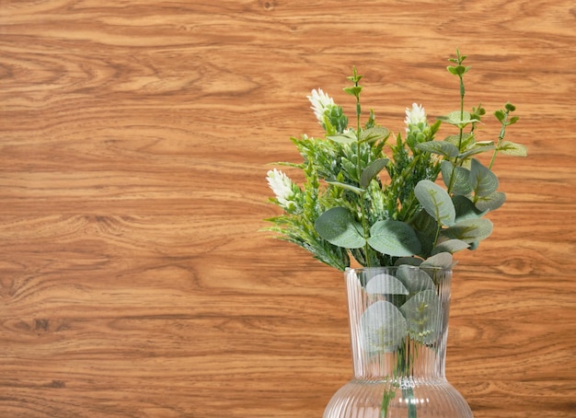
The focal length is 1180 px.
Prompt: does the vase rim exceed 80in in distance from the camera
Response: no

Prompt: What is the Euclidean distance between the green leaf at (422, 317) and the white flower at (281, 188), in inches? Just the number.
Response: 6.7

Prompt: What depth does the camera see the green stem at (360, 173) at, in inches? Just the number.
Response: 41.0

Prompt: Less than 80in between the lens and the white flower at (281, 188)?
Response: yes

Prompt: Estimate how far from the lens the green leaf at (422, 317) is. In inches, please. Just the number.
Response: 40.7

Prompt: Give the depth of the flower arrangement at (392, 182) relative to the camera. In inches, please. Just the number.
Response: 41.9

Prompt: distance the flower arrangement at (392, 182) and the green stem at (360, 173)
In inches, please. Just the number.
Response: 1.6

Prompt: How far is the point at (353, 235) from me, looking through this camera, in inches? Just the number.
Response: 41.2

